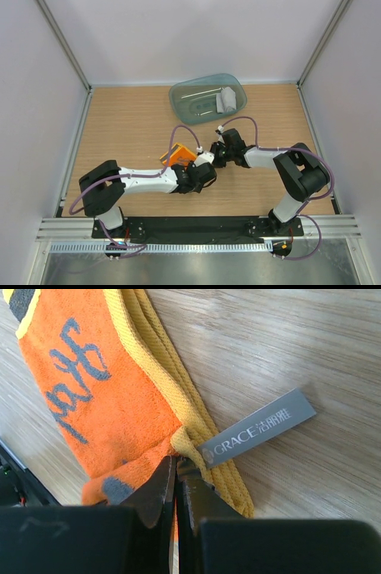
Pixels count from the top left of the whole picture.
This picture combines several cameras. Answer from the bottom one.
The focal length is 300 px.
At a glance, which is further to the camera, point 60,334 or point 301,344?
point 60,334

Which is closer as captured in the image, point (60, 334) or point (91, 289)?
point (91, 289)

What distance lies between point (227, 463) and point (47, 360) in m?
0.16

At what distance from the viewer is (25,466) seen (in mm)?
434

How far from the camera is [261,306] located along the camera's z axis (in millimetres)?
107

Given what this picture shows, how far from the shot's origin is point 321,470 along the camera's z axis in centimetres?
11.6

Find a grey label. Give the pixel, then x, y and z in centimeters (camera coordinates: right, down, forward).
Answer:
[256,428], at (2.6, -0.1, 11.6)

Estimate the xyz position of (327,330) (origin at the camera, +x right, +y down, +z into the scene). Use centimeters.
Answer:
(4.4, -3.2, 9.6)

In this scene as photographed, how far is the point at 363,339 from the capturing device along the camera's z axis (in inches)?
3.56

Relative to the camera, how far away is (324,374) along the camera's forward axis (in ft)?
0.33

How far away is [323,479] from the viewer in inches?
4.59

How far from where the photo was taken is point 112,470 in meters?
0.21

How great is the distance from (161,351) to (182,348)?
0.41 inches

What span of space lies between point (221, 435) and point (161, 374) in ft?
0.14

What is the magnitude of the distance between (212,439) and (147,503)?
5.0 cm

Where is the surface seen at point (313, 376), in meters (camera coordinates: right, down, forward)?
(0.043, -0.019, 0.104)

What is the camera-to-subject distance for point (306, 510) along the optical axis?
12.7 centimetres
